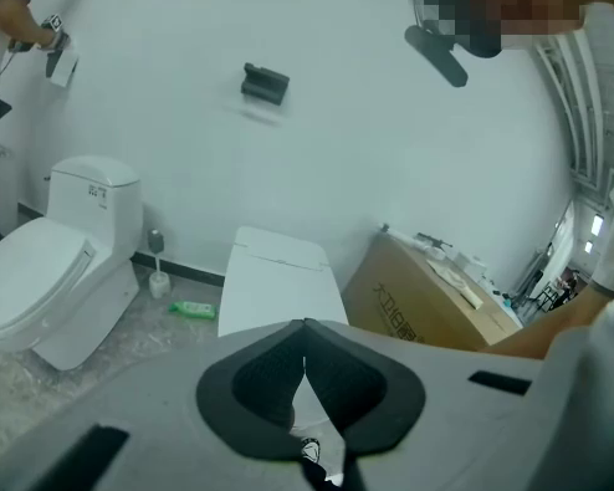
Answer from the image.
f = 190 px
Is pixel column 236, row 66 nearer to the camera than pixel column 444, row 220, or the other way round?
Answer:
Pixel column 236, row 66
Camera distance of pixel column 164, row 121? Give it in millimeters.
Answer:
554 mm
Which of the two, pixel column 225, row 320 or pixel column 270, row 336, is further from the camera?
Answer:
Pixel column 225, row 320
